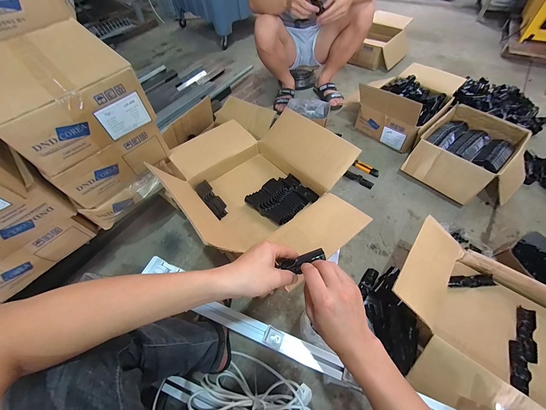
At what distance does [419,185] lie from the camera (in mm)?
978

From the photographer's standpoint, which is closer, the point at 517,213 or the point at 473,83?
the point at 517,213

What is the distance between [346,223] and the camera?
1.768ft

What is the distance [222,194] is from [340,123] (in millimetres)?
817

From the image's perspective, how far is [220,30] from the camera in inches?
68.10

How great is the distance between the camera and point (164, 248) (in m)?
0.858

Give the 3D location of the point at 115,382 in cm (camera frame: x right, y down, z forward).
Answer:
(-19.3, 21.6, 28.8)

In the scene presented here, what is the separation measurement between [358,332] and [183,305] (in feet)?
0.749

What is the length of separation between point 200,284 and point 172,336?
0.704ft

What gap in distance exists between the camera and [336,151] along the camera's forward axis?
0.652 metres

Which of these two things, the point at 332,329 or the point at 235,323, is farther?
the point at 235,323

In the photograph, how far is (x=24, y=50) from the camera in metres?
0.522

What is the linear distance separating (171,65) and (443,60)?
1858 mm

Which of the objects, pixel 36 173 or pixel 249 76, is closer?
pixel 36 173

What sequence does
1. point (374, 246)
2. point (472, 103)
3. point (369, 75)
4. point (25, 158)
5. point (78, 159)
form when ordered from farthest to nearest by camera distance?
point (369, 75) > point (472, 103) > point (374, 246) > point (78, 159) > point (25, 158)

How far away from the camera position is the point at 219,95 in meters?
1.374

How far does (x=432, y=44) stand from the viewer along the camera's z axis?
170.9cm

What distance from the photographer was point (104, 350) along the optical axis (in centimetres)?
29.2

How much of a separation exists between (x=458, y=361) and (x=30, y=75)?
108.5 centimetres

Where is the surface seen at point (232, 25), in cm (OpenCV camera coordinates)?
(-29.7, -131.8, 172.9)

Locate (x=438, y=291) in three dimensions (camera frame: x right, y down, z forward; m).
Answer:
(0.418, 0.218, 0.597)

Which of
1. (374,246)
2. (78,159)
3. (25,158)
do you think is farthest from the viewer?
(374,246)

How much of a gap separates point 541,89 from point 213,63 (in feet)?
6.682
